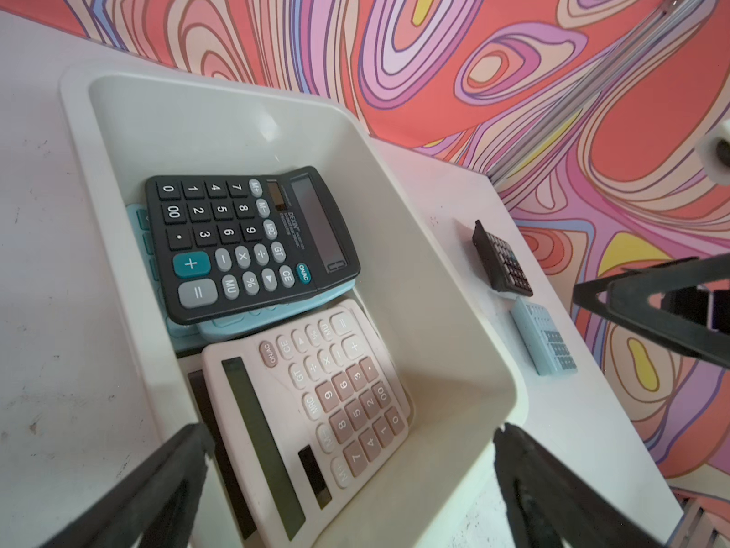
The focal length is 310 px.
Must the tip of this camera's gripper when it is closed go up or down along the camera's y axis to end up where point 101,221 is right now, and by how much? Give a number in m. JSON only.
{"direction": "up", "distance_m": 0.070}

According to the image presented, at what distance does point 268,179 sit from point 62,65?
0.902 feet

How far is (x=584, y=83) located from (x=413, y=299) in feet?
2.434

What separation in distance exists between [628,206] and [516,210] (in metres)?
0.237

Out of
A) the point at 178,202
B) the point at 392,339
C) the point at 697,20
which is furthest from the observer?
the point at 697,20

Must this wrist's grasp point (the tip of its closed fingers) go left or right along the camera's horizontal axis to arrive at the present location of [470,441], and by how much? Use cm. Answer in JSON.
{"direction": "right", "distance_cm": 7.6}

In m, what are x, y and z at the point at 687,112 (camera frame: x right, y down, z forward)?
(0.586, -0.276, 0.584)

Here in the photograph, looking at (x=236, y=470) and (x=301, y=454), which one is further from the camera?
(x=301, y=454)

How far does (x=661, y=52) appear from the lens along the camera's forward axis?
2.014 ft

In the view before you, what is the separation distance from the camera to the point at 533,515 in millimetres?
83

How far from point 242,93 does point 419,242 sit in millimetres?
176

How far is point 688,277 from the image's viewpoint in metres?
0.165

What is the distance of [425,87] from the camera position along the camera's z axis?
59.7cm

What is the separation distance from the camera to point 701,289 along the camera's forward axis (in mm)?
171

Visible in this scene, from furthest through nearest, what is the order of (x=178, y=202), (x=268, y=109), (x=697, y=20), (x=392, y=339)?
(x=697, y=20) > (x=392, y=339) > (x=268, y=109) > (x=178, y=202)

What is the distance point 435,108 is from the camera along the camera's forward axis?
64.7 cm

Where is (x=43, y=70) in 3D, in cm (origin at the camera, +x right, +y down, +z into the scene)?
(-33.5, -19.8, 29.7)

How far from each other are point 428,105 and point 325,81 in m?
0.229

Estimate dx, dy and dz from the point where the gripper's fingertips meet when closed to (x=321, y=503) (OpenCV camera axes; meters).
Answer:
(-0.022, 0.081, 0.091)

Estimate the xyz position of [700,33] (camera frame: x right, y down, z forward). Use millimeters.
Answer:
(600, -405, 574)

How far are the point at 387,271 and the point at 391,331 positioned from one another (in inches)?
2.18

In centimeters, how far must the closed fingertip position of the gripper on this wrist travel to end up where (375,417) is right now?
16.1

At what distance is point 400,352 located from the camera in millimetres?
294

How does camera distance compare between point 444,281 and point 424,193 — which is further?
point 424,193

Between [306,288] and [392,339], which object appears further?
[392,339]

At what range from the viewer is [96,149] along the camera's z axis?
0.456 ft

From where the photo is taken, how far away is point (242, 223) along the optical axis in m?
0.238
